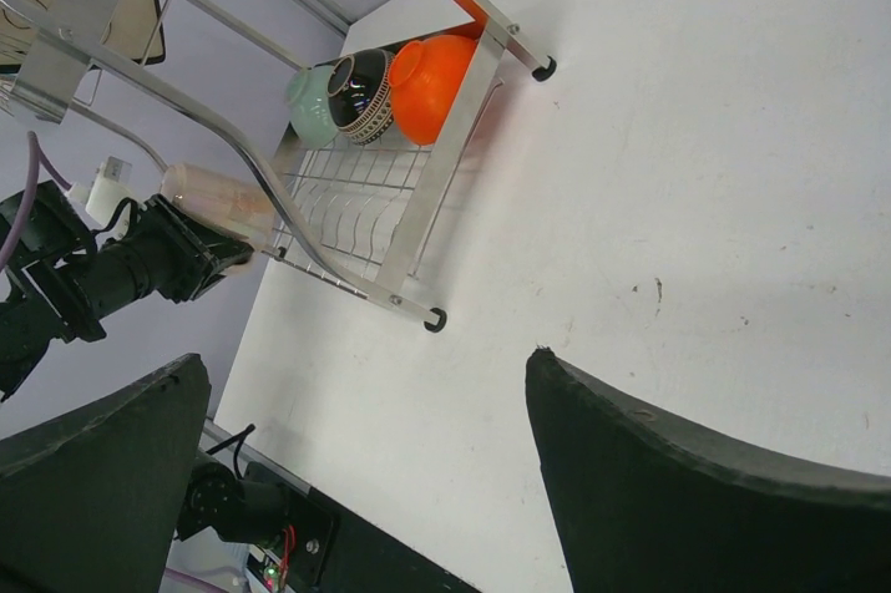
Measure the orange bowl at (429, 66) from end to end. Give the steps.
True span ~ 9.1 cm
Endpoints: (402, 131), (442, 35)
Span in pixels = sqrt((442 - 402)**2 + (131 - 35)**2) = 104 px
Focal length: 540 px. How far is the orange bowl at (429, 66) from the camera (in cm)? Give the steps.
Depth = focal length * true span / span in pixels = 540 * 9.1 / 104 = 47.2 cm
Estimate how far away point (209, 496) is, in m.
0.51
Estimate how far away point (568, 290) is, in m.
0.41
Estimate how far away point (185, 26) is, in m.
0.79
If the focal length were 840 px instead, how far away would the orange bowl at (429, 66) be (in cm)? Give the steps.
Depth = focal length * true span / span in pixels = 840 * 9.1 / 104 = 73.5 cm
